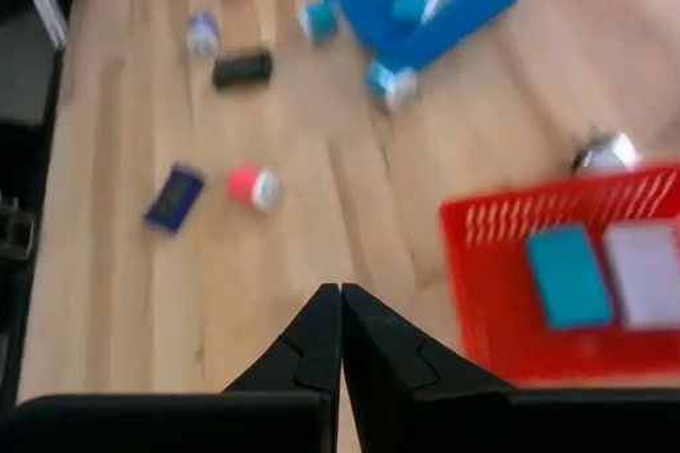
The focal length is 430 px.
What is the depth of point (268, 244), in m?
0.36
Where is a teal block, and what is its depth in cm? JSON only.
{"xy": [568, 275], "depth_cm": 26.3}
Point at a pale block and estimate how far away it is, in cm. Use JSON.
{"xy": [650, 271], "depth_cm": 24.8}
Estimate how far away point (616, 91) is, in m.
0.32
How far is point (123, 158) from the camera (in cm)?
45.7
